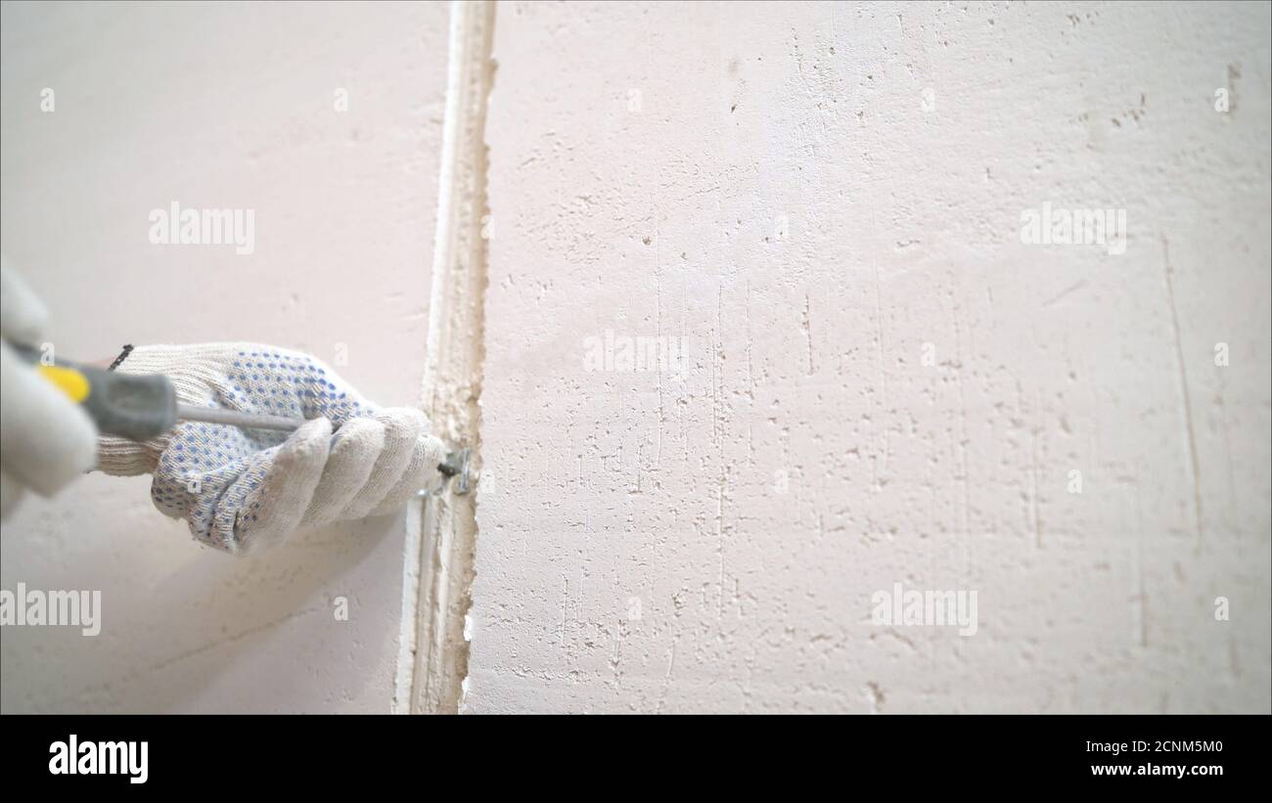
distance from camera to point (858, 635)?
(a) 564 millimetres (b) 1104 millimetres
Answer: a
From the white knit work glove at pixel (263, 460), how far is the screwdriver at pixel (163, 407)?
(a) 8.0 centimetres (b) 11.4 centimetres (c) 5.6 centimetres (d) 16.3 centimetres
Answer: b
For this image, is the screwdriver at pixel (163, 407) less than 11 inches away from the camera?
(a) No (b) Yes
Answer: a
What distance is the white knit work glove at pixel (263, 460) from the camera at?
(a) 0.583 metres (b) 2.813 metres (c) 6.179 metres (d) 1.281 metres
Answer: a
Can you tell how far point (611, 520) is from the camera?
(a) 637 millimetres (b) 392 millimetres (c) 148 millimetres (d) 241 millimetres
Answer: a
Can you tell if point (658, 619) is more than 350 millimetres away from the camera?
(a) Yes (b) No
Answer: a
